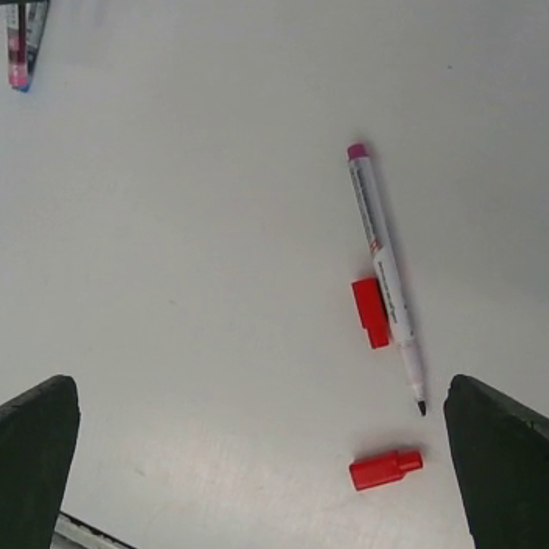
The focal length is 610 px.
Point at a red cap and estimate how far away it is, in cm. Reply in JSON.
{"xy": [386, 468], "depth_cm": 29.0}
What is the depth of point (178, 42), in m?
0.35
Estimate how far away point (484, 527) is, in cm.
12.3
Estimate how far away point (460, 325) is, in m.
0.29
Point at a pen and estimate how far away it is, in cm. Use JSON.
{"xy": [368, 203], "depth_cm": 30.0}
